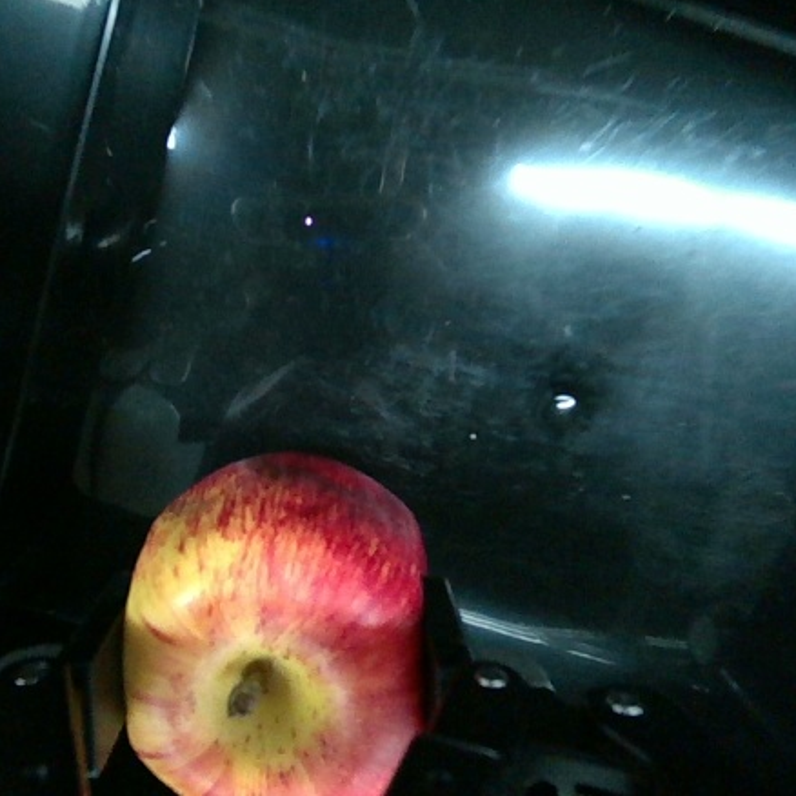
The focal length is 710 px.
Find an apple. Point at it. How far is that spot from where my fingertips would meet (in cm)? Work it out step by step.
Where the fingertips would meet: at (279, 633), depth: about 16.4 cm
Apple: at (275, 624), depth: about 13.1 cm
Ahead = object depth - fingertip depth = 13.1 - 16.4 = -3.3 cm
Right of the fingertips: about 0.1 cm
Down from the fingertips: about -1.4 cm
Straight-line distance = sqrt(ahead^2 + right^2 + down^2) = sqrt((-3.3)^2 + 0.1^2 + (-1.4)^2) = 3.6 cm
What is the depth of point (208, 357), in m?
0.196
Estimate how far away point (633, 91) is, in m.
0.181
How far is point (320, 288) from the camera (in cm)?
19.2
